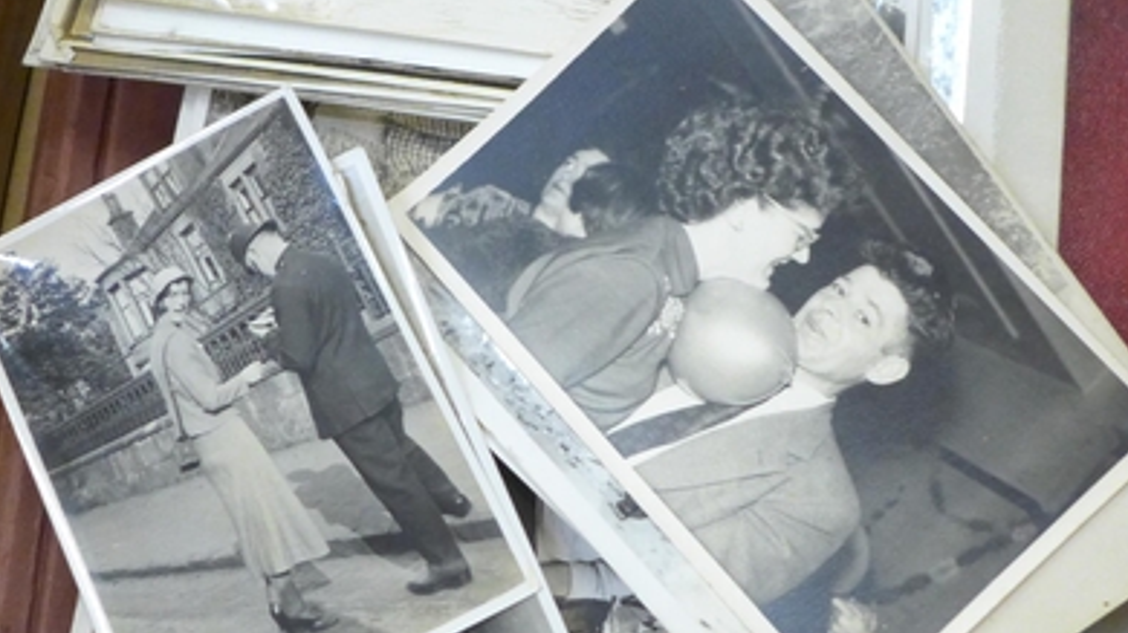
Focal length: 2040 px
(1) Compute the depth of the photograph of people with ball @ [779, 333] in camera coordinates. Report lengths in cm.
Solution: Looks like 41.6 cm.
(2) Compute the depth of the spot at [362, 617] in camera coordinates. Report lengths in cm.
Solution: Looks like 41.3 cm.
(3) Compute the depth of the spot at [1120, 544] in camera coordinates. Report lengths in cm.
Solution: Looks like 40.7 cm.
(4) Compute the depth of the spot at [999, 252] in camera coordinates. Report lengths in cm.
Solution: Looks like 41.8 cm.
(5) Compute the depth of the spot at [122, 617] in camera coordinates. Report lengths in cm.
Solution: Looks like 41.5 cm.
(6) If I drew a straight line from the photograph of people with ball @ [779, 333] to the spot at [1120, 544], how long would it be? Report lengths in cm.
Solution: I get 8.0 cm.
